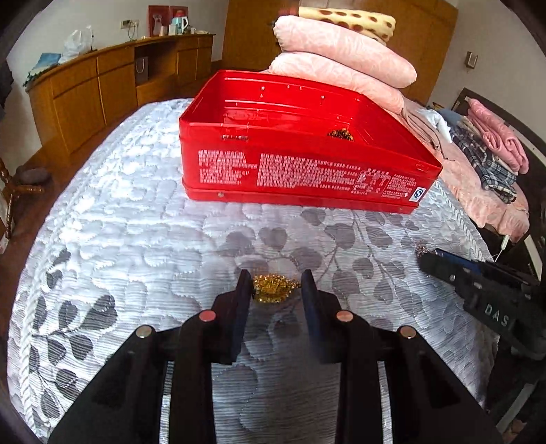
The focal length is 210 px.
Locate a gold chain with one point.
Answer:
[273, 292]

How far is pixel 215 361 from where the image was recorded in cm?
6.3

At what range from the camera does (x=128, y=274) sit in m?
0.115

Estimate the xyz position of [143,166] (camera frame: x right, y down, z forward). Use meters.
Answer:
(-0.134, -0.057, 0.187)

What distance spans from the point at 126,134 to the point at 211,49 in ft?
8.988

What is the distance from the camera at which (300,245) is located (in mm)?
156

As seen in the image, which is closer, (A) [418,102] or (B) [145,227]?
(B) [145,227]

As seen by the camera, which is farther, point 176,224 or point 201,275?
point 176,224

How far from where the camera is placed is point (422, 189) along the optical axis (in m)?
0.178

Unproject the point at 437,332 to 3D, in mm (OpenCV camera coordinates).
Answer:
(132, 88, 117)

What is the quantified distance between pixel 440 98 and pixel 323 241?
3.530 m

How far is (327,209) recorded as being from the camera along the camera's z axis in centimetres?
18.6

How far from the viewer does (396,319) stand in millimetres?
124

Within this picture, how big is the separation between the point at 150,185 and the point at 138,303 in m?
0.110

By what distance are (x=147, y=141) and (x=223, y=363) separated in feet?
0.848

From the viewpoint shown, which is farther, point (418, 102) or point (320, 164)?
point (418, 102)

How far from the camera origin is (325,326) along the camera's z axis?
0.239ft

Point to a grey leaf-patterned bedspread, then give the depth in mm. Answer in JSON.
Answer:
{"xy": [143, 240], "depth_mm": 135}

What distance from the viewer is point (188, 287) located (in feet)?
0.395
